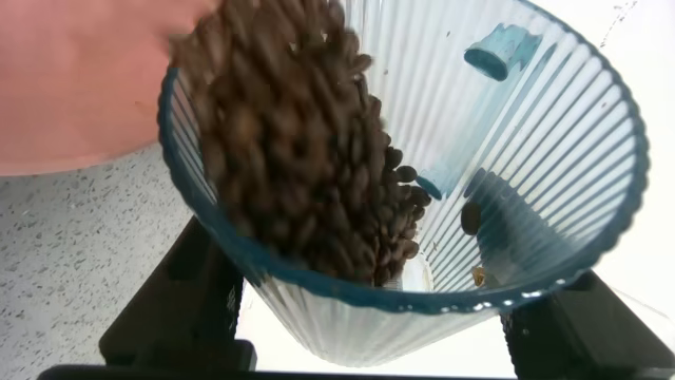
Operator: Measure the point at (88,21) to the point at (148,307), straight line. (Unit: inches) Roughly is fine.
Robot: 4 in
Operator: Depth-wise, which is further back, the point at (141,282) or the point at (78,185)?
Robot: the point at (141,282)
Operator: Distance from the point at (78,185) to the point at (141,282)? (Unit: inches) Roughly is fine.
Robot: 5 in
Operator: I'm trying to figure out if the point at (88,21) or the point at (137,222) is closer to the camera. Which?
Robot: the point at (88,21)
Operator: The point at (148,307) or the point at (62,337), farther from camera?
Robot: the point at (62,337)
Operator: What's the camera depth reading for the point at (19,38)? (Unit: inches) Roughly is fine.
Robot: 4 in
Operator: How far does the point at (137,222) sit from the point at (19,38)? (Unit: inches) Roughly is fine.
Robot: 6 in
